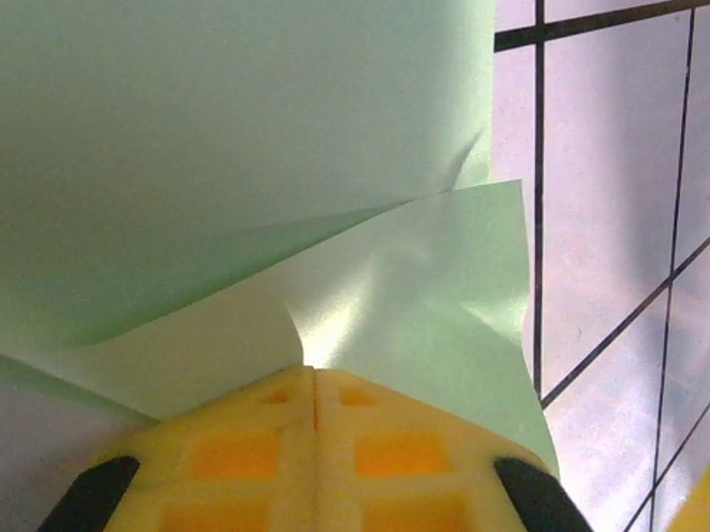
> I want to know the distance between the gripper fingertips and the sheet at (172, 59). Answer in inches. Roughly is fine. Leave out the unit.
2
